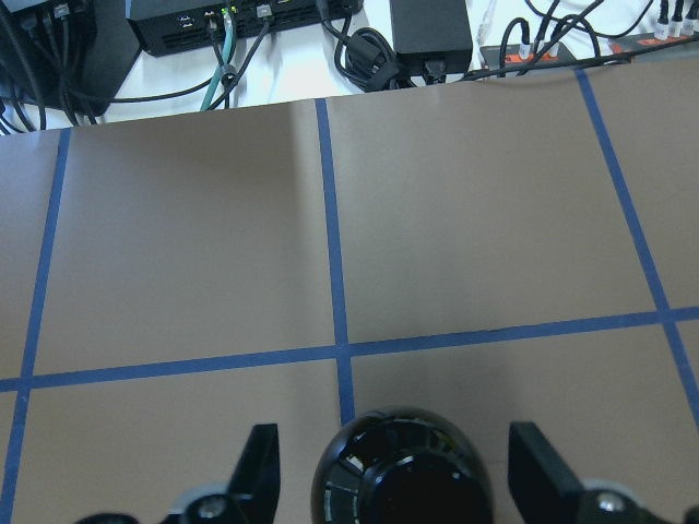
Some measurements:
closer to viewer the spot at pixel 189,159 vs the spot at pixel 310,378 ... the spot at pixel 310,378
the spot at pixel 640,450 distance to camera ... 33.8cm
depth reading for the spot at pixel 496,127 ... 44.7cm
